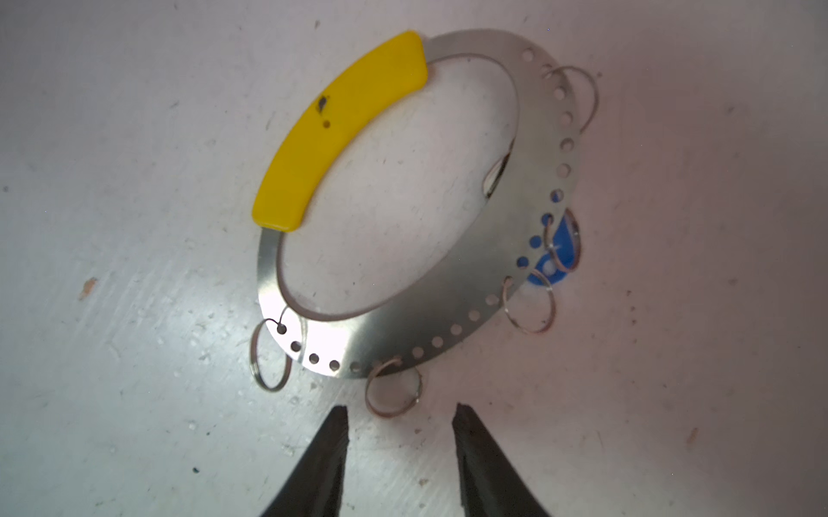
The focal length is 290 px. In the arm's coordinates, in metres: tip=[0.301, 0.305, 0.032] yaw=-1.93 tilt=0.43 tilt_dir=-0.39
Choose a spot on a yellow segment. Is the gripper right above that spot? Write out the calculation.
Yellow segment: pixel (389, 72)
Spot straight below the gripper: (393, 391)
Error right in the picture ≈ -0.002 m
Error up in the picture ≈ 0.111 m
Picture right, in the arm's axes = (cos(yaw), sin(yaw)) = (cos(-1.93), sin(-1.93)) = (-0.352, -0.936)
Picture up, in the arm's axes = (-sin(yaw), cos(yaw)) = (0.936, -0.352)
Move = error right × picture right + error up × picture up = -0.002 × (-0.352, -0.936) + 0.111 × (0.936, -0.352) = (0.105, -0.037) m
New position = tip + move = (0.301, 0.305) + (0.105, -0.037) = (0.406, 0.268) m
Length of the move = √(0.105² + (-0.037)²) = 0.111 m
Lined up (within 0.02 m)? 0.111 ≥ 0.02, so no
